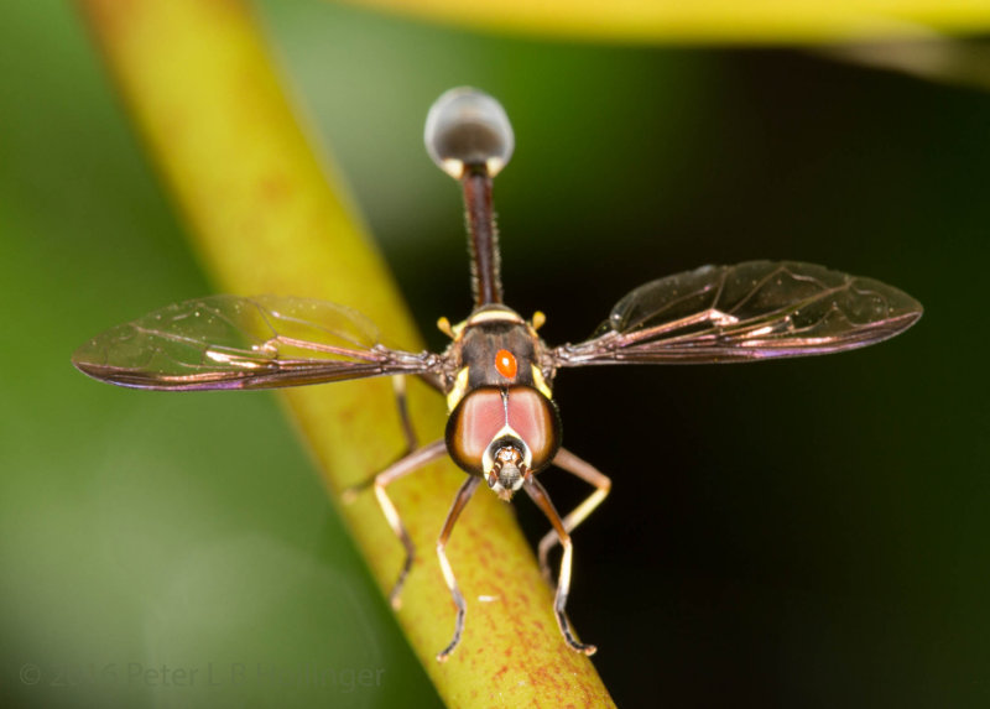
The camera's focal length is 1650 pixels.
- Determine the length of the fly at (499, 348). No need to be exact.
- 0.02 meters
